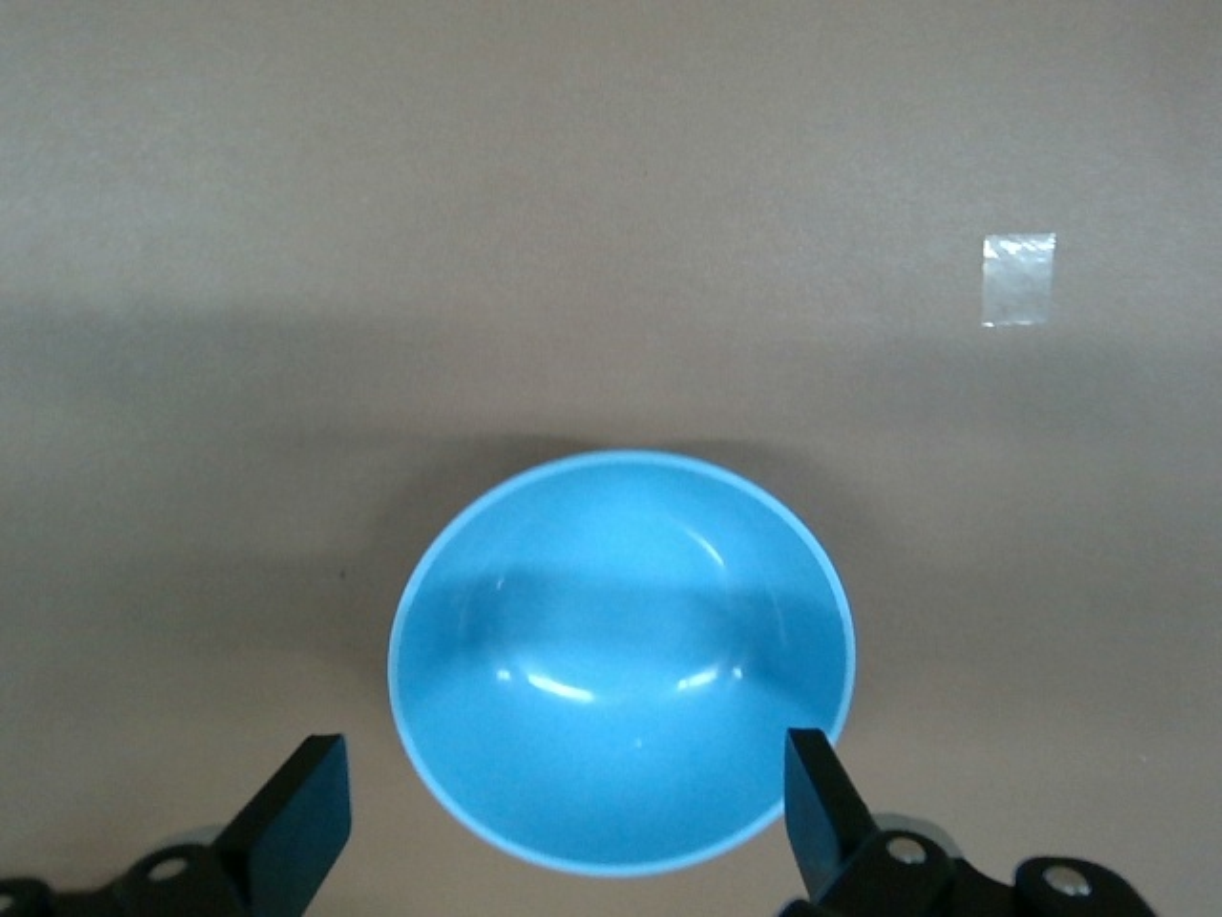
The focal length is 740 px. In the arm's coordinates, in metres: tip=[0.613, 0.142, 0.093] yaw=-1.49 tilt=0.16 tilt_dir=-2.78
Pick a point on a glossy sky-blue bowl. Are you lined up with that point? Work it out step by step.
Glossy sky-blue bowl: at (621, 625)
Spot straight below the gripper: (574, 580)
Error right in the image: about 0.017 m
Error up in the image: about -0.018 m
Image right, in the arm's axes = (cos(yaw), sin(yaw)) = (cos(-1.49), sin(-1.49)) = (0.081, -0.997)
Image up, in the arm's axes = (-sin(yaw), cos(yaw)) = (0.997, 0.081)
Move = error right * image right + error up * image up = 0.017 * (0.081, -0.997) + (-0.018) * (0.997, 0.081) = (-0.017, -0.018) m
Goal = tip + move = (0.613, 0.142) + (-0.017, -0.018) = (0.596, 0.124) m
Distance to move = sqrt((-0.017)^2 + (-0.018)^2) = 0.025 m
Lined up (within 0.02 m)? 0.025 >= 0.02, so no
